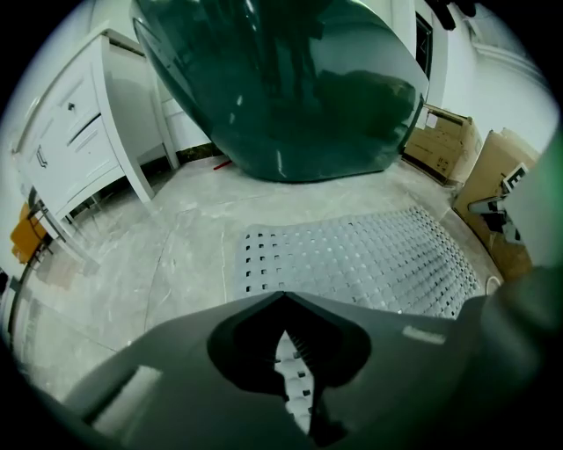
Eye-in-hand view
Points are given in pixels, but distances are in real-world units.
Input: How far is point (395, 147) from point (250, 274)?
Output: about 26.9 inches
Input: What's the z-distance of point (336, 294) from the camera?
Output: about 7.5 inches
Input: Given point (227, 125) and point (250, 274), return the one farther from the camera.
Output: point (227, 125)
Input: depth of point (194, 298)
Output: about 7.3 inches
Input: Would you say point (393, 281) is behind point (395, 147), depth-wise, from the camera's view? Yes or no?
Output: no
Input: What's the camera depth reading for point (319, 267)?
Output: about 8.8 inches
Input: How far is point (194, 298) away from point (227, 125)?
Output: about 15.4 inches
